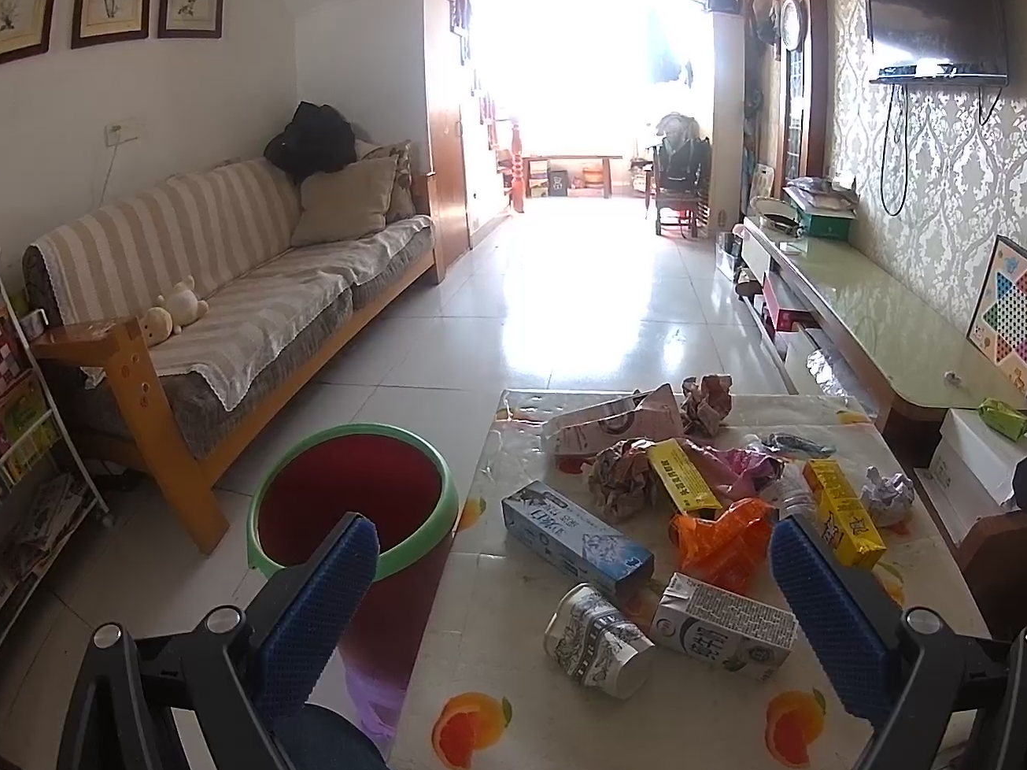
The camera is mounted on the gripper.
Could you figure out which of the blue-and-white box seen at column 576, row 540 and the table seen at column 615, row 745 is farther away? the blue-and-white box
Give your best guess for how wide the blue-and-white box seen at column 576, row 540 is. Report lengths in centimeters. 5.9 centimeters
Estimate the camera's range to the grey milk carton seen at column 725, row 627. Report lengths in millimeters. 307 millimeters
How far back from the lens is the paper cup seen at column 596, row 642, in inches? 12.5 inches
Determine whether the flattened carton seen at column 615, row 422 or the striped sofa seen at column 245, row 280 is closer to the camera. the flattened carton
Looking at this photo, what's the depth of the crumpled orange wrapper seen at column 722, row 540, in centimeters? 36.4 centimeters
